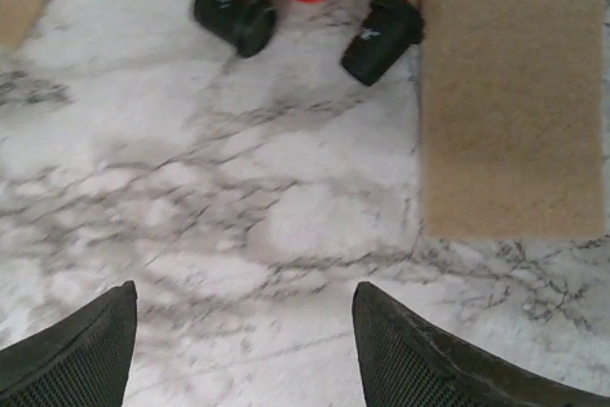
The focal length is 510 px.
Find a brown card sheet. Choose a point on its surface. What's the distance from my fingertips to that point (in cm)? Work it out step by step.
Where the fingertips would meet: pixel (232, 299), depth ≈ 14.9 cm
Brown card sheet: pixel (512, 48), depth ≈ 28.7 cm
Forward = object depth − fingertip depth = 28.7 − 14.9 = 13.8 cm
Right of the fingertips ≈ 15.4 cm
Down from the fingertips ≈ -12.6 cm
Total distance = √(forward² + right² + down²) = √(13.8² + 15.4² + (-12.6)²) = 24.2 cm
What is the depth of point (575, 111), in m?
0.284
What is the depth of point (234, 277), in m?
0.306
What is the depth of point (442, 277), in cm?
29.7
